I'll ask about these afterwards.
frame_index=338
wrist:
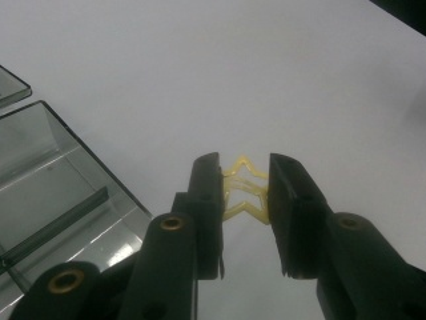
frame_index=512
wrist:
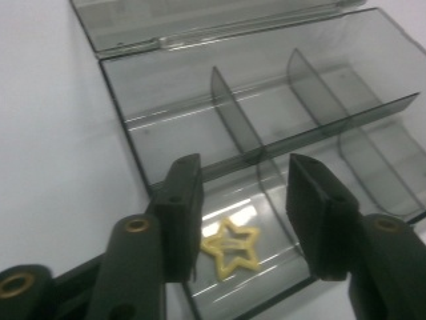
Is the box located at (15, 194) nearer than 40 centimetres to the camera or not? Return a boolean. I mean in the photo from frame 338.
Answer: True
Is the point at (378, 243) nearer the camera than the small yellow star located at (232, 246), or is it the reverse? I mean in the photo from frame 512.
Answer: The point at (378, 243)
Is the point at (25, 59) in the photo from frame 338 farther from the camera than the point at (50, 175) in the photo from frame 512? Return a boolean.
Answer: True
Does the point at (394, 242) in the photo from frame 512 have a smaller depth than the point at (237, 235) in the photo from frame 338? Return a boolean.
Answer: True
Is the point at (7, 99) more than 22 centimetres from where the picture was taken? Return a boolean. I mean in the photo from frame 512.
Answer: False
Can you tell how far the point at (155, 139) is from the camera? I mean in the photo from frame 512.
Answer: 16.6 centimetres
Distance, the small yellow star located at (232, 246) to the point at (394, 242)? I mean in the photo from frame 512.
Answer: 9.0 centimetres
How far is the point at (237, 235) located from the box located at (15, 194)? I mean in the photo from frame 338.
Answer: 14.6 centimetres
